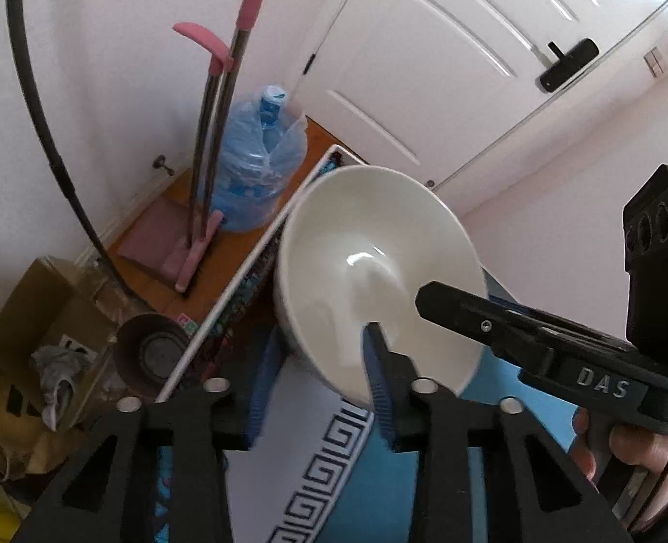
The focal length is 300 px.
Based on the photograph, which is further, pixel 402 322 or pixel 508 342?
pixel 402 322

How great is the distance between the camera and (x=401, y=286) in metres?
0.155

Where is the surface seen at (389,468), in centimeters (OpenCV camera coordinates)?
(2.8, 9.7, 12.1)

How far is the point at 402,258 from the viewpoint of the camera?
0.155 m

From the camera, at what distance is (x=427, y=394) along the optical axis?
0.071m

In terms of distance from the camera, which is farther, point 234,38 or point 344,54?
point 344,54

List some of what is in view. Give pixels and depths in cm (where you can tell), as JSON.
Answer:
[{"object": "cardboard box", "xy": [30, 317]}, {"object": "white bowl", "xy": [379, 268], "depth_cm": 15.4}, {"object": "blue cloth", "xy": [360, 520]}]

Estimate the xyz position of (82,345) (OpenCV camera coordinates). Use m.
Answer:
(-0.642, 0.198, 0.539)

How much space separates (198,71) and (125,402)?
0.697 m

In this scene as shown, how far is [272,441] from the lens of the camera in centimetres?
10.3

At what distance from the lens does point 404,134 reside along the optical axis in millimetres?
1017

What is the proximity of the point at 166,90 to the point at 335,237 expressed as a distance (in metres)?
0.590

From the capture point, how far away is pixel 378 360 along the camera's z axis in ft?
0.295

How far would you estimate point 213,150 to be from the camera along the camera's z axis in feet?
1.166

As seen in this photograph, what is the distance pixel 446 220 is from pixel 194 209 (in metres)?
0.503

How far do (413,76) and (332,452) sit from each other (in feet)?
3.427

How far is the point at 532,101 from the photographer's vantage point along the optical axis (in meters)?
0.674

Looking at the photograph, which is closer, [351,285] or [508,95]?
[351,285]
